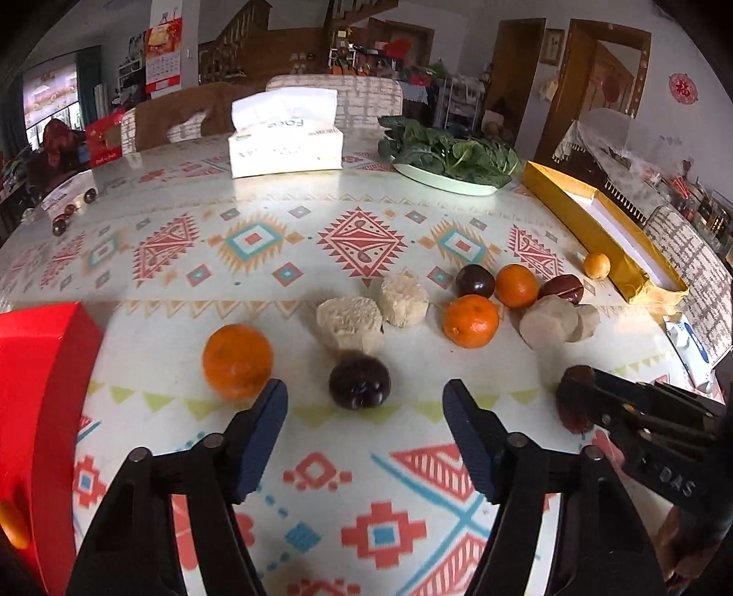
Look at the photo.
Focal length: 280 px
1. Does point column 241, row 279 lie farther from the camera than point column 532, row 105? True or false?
False
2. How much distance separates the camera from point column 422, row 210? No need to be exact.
Approximately 280 millimeters
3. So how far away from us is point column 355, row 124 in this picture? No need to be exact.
Approximately 711 millimeters
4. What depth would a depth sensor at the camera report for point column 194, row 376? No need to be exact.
Approximately 134 millimeters
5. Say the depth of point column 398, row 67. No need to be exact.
Approximately 2048 millimeters
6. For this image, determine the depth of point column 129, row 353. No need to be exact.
Approximately 134 millimeters
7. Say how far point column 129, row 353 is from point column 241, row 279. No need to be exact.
Approximately 98 millimeters
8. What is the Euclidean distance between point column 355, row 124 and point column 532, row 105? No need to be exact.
Approximately 2667 millimeters
